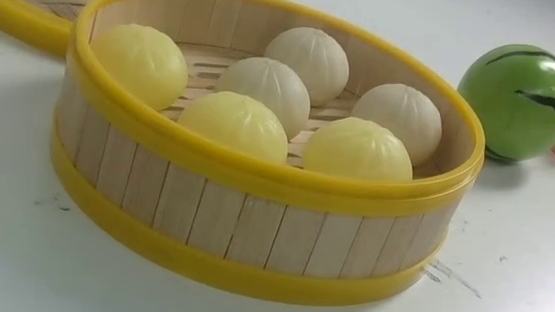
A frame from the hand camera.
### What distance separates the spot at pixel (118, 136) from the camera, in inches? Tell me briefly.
Roughly 15.4 in from the viewpoint.

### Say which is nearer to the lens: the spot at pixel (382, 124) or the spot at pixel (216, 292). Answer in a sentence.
The spot at pixel (216, 292) is the nearer one.

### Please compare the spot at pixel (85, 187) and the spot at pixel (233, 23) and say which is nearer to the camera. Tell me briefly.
Should be the spot at pixel (85, 187).

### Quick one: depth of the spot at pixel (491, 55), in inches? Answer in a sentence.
I'd say 23.4 in.

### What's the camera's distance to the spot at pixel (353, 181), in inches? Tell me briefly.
Roughly 15.2 in from the viewpoint.

